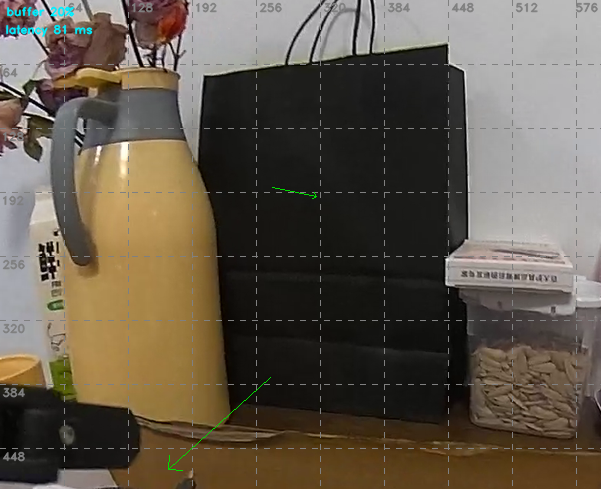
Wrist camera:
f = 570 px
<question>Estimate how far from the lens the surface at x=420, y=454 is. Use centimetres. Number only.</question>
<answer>26.9</answer>
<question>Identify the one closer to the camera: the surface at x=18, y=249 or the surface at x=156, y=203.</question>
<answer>surface at x=156, y=203</answer>
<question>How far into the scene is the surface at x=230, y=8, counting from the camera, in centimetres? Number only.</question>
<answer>65.5</answer>
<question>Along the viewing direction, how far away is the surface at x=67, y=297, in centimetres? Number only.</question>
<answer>44.8</answer>
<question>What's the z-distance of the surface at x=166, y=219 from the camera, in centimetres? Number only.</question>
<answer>43.8</answer>
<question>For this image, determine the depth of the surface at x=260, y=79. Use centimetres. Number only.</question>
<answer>53.8</answer>
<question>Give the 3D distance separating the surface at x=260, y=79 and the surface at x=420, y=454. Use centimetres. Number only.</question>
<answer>39.2</answer>
